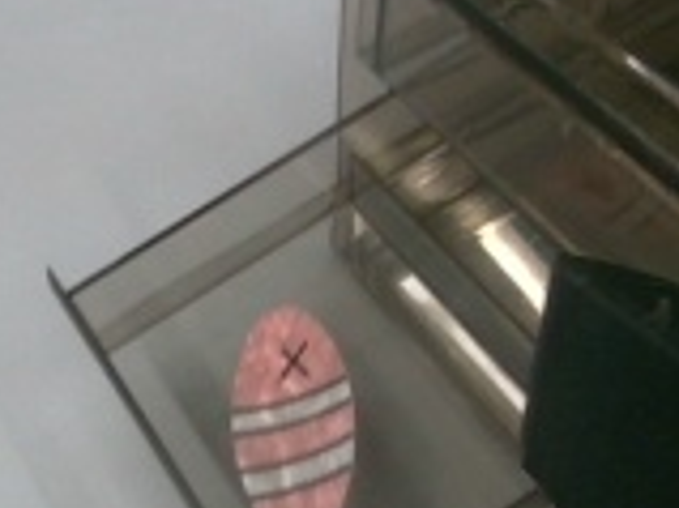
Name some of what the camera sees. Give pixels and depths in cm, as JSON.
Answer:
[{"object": "pink fish", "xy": [292, 458], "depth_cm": 17.5}, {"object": "bottom drawer", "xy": [155, 292], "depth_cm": 18.4}]

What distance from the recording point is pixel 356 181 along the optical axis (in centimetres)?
20.0

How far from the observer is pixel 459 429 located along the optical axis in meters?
0.223

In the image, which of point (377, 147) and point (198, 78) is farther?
point (198, 78)

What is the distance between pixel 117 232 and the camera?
0.250 metres

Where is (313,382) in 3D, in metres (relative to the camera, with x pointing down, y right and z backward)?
(0.025, -0.006, -0.184)

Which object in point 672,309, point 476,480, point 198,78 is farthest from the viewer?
point 198,78

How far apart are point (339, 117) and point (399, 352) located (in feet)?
0.212

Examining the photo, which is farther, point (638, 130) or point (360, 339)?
point (360, 339)

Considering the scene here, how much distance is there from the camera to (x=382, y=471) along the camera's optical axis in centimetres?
21.7

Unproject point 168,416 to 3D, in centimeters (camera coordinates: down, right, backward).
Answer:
(3.9, -4.1, -22.2)

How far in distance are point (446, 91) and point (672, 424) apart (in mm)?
94

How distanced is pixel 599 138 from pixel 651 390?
0.062 meters

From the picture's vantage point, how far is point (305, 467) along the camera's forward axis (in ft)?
0.572

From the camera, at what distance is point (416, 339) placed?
0.772ft

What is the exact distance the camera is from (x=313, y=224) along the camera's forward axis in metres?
0.205

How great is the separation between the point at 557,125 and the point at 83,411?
0.132 m

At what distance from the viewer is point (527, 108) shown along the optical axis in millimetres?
151
